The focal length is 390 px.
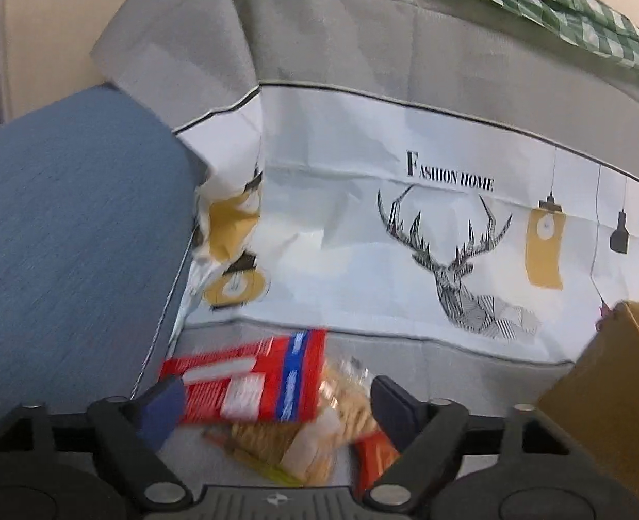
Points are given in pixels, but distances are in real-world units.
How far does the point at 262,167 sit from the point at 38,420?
0.32 meters

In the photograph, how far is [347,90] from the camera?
37.8 centimetres

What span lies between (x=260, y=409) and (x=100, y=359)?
0.09 metres

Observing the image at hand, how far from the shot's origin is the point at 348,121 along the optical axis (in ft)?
1.27

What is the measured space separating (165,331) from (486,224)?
0.39 metres

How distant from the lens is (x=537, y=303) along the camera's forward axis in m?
0.41

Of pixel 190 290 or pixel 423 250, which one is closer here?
pixel 190 290

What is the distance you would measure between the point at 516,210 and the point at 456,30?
23.5 cm

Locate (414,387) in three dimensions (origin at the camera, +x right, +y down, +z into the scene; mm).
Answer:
(74, 95, 276)

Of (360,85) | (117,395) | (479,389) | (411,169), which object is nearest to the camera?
(117,395)

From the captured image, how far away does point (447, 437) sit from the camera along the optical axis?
0.08 meters

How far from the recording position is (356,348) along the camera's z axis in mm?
297

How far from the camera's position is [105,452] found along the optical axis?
0.208ft

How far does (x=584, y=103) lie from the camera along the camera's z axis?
408 millimetres

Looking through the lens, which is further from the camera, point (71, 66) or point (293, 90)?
point (71, 66)

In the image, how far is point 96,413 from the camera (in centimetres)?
8.0

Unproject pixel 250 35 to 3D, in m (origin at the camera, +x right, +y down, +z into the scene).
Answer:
(-0.065, -0.236, 0.348)
